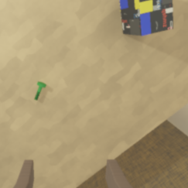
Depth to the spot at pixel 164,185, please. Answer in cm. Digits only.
70.2

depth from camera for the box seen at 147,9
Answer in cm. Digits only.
32.9

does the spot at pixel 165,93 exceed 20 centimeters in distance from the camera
yes

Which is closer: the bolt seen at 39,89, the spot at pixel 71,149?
bolt seen at 39,89

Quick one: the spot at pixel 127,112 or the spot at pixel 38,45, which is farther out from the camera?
spot at pixel 127,112

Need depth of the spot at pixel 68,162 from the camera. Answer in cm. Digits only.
48.8

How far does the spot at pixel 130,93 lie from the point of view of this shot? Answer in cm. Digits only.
46.5

